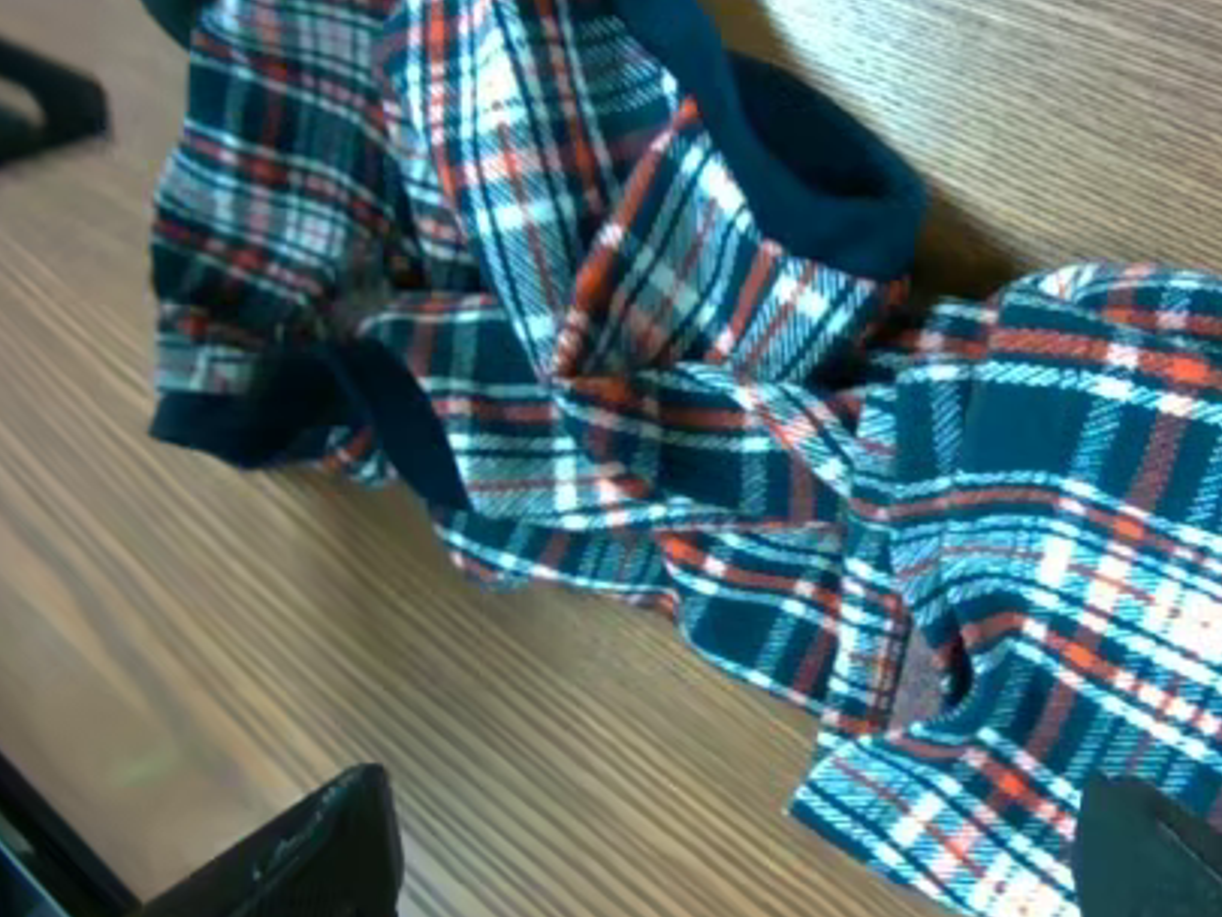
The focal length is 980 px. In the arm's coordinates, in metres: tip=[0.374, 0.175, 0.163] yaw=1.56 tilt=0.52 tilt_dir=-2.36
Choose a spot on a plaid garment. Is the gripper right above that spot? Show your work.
Plaid garment: pixel (912, 550)
Spot straight below the gripper: (992, 577)
Gap right in the picture ≈ -0.020 m
Gap up in the picture ≈ 0.005 m
Picture right, in the arm's axes = (cos(yaw), sin(yaw)) = (cos(1.56), sin(1.56)) = (0.011, 1.000)
Picture up, in the arm's axes = (-sin(yaw), cos(yaw)) = (-1.000, 0.011)
Move = gap right × picture right + gap up × picture up = -0.020 × (0.011, 1.000) + 0.005 × (-1.000, 0.011) = (-0.005, -0.020) m
New position = tip + move = (0.374, 0.175) + (-0.005, -0.020) = (0.369, 0.155) m
Distance to move = √((-0.005)² + (-0.020)²) = 0.021 m
Lined up (within 0.02 m)? 0.021 ≥ 0.02, so no
